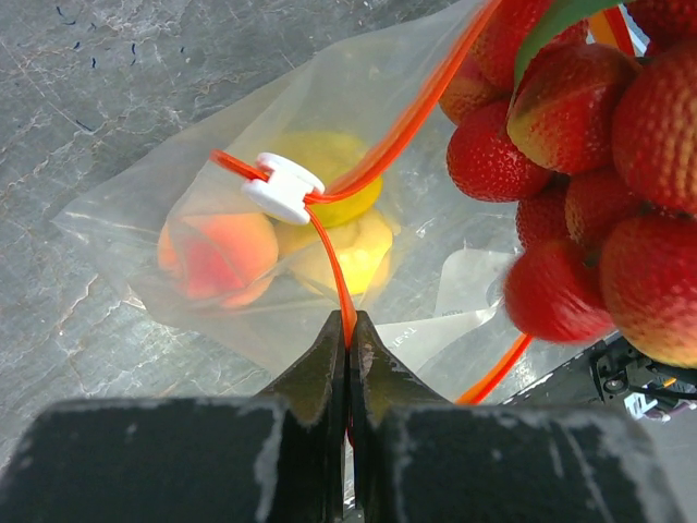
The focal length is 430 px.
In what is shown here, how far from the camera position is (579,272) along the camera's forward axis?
11.6cm

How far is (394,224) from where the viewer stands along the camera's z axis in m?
0.375

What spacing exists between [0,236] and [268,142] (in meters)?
0.193

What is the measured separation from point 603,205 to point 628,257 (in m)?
0.017

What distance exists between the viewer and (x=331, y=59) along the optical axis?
13.22 inches

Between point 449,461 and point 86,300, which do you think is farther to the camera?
point 86,300

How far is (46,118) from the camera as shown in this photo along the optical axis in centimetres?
28.1

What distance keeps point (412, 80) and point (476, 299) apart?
0.690 ft

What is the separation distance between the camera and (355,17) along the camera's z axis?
0.337m

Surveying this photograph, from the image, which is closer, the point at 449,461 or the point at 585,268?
the point at 449,461

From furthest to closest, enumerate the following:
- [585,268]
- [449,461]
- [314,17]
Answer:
[314,17]
[585,268]
[449,461]

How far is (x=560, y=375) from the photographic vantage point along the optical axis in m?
0.467

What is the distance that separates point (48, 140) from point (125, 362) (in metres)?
0.166

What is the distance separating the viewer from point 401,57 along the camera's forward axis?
1.156ft

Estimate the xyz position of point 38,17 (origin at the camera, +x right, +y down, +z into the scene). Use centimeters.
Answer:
(-20.4, -15.6, 27.2)

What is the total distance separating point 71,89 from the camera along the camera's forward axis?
0.283m

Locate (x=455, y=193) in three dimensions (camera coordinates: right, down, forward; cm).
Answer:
(9.2, -6.2, 39.0)

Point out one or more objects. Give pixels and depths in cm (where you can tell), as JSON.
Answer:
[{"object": "white slider", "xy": [281, 187]}, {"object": "peach", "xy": [218, 256], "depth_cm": 31.9}, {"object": "zipper", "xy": [335, 272]}]
